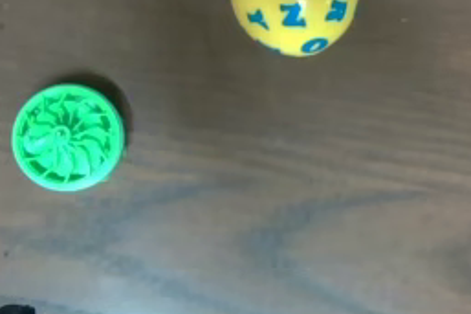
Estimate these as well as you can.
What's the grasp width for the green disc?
roughly 5.2 cm
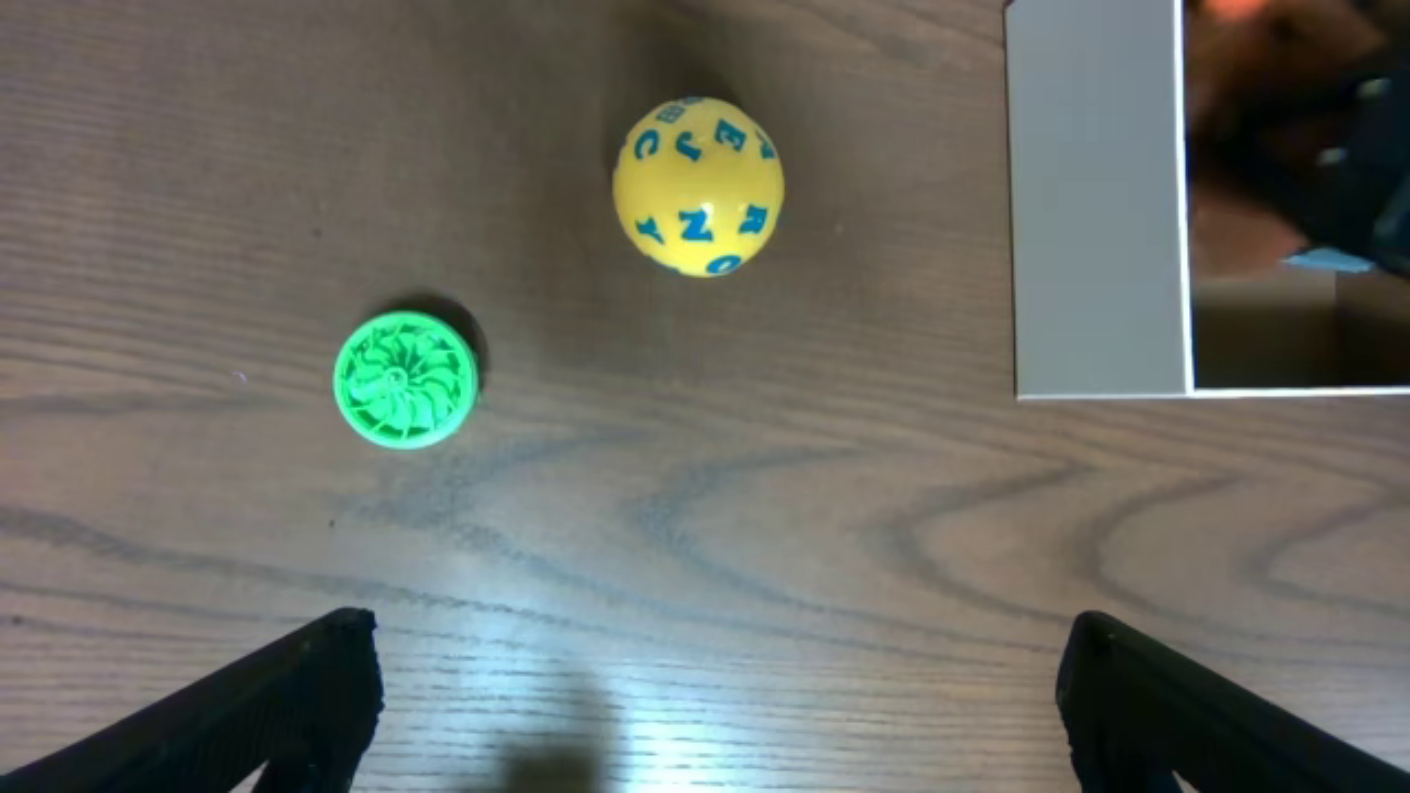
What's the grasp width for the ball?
roughly 6.2 cm
